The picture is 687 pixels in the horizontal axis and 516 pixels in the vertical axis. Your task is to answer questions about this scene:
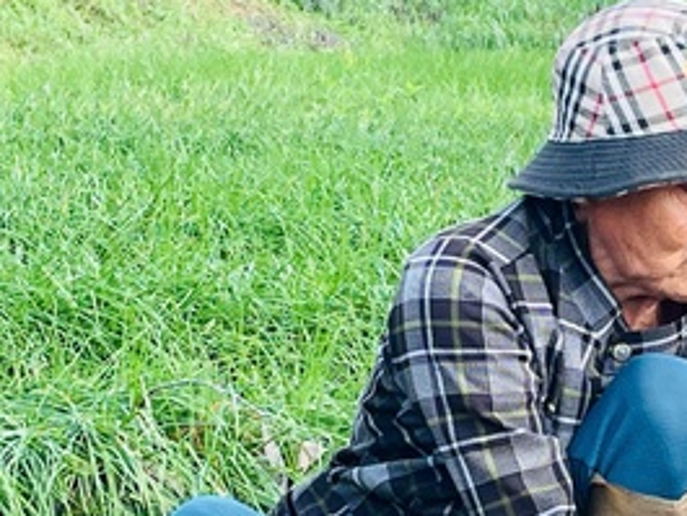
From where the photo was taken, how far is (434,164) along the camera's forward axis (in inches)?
217

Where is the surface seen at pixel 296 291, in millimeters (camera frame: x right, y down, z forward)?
(-98, 72, 3747)

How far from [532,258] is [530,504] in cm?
28

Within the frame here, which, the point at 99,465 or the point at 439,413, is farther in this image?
the point at 99,465

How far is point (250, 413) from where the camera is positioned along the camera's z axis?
123 inches

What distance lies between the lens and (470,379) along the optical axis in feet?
6.11

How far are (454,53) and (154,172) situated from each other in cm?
787

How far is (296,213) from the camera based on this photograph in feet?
14.9

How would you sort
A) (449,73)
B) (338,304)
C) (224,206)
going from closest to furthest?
(338,304) → (224,206) → (449,73)

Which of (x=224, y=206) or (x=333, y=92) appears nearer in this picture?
(x=224, y=206)

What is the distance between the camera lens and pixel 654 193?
1.84 m

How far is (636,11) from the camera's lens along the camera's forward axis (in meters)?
1.92

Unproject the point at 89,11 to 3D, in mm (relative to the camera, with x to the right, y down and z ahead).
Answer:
(-1774, -1726, 12780)

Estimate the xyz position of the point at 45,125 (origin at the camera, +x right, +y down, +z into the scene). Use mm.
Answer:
(-1008, -446, 6167)

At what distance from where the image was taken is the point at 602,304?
6.42 feet

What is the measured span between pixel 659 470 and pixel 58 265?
7.43 ft

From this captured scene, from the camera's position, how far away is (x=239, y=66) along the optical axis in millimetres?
9437

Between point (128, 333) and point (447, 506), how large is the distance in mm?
1630

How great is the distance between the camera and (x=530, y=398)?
1892mm

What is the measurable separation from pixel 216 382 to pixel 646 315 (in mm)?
1407

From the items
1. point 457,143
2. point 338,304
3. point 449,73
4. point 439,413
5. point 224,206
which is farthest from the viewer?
point 449,73

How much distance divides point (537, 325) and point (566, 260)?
0.09m
